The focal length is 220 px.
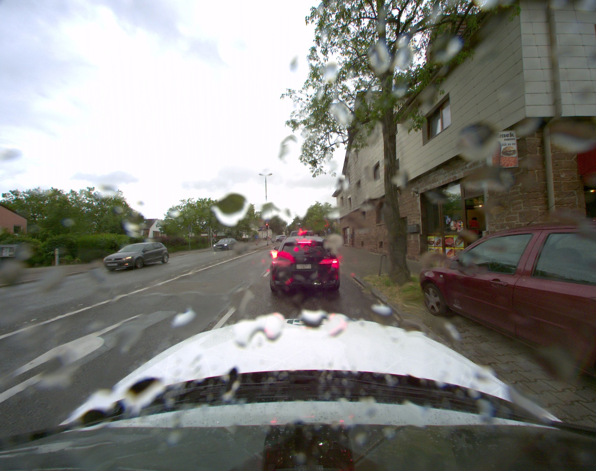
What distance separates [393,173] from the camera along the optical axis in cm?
597

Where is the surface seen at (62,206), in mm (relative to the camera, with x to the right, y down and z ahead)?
(-37166, -4220, 34539)

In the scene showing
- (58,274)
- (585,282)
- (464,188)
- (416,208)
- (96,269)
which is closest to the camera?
(585,282)

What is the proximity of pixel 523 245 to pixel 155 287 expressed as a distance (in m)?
8.33

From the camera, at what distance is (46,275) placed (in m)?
11.1

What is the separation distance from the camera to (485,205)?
21.1ft

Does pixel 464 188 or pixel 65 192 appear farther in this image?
pixel 65 192

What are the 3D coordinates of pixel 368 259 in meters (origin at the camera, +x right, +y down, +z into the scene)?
(3.47, 1.33, 11.75)

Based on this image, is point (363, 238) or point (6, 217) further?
point (6, 217)

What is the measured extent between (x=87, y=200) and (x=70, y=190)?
201 inches

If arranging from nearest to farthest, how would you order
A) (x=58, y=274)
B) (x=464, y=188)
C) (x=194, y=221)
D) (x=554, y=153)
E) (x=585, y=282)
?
(x=585, y=282) < (x=554, y=153) < (x=464, y=188) < (x=58, y=274) < (x=194, y=221)

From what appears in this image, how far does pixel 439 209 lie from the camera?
8799mm

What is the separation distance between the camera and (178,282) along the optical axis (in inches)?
305

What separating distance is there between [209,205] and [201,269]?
1938 inches

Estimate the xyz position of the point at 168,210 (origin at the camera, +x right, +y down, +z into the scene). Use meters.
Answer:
(-32.18, -5.66, 53.60)

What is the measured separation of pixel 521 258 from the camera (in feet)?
7.87

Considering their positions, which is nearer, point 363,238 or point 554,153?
point 554,153

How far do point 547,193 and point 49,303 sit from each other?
480 inches

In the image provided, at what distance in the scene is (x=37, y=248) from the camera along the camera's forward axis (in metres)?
16.9

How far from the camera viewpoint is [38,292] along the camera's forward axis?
270 inches

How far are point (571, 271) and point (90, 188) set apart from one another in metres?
71.3

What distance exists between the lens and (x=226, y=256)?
1660 centimetres

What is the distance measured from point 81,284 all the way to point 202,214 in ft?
157
